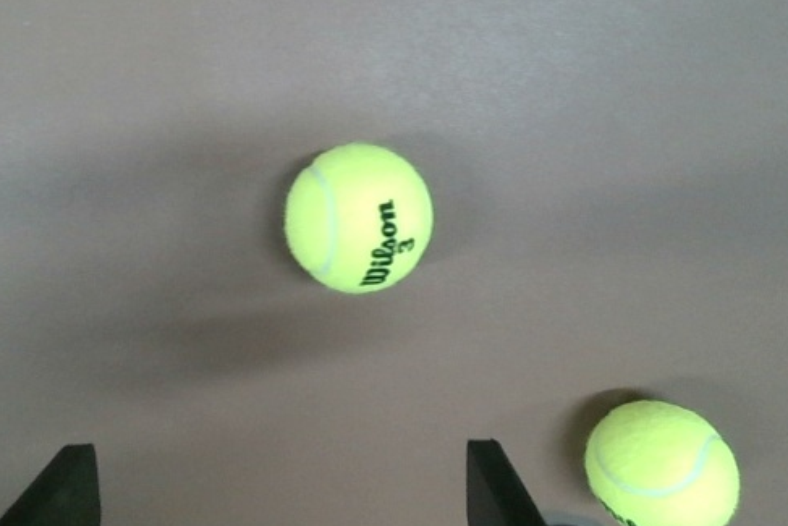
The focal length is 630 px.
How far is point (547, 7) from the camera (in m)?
0.306
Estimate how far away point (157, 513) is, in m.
0.360
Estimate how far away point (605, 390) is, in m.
0.342
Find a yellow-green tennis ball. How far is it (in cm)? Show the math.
Location: (660, 465)
Opposite edges: (617, 518), (710, 425)
Apparent size = sqrt((710 - 617)**2 + (518 - 425)**2) = 132 px
Actual size ~ 6.4 cm
Distance = focal length * actual size / apparent size = 630 * 6.4 / 132 = 30.5 cm
